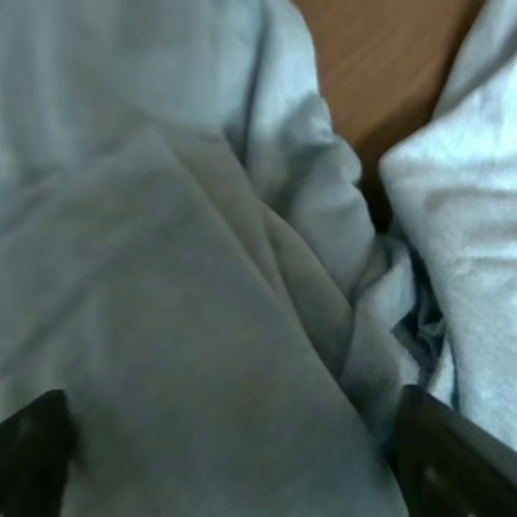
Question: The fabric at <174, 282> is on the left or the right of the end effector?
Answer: left

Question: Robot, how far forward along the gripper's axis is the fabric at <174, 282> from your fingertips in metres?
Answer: It's 0.017 m.

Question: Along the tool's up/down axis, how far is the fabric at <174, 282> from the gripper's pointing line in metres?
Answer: Estimate: 0.024 m up.

